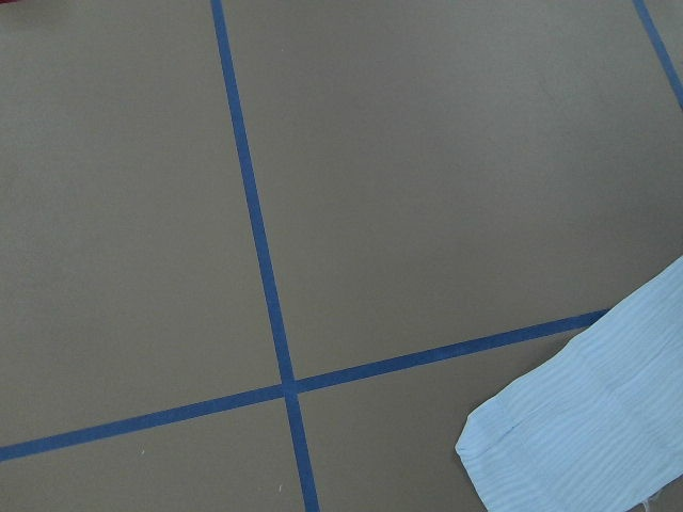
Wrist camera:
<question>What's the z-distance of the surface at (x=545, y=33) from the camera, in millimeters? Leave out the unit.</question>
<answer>461</answer>
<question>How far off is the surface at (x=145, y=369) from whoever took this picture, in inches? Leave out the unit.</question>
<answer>14.8</answer>
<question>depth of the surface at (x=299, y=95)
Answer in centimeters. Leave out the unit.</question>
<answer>43.7</answer>
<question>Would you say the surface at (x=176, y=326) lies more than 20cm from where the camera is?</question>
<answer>yes</answer>
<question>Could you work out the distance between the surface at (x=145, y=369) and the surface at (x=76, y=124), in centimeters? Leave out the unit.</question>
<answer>21.9</answer>
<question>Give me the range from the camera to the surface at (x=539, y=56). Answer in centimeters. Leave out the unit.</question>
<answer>45.5</answer>
